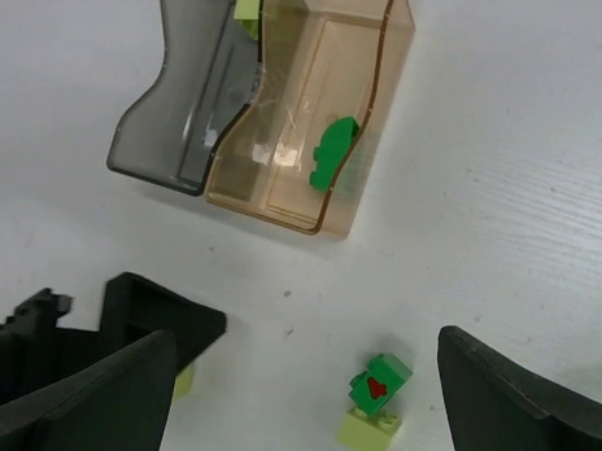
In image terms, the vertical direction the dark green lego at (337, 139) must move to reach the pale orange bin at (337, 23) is up.
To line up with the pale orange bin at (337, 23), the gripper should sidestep right.
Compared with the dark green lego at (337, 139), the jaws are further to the left in the image.
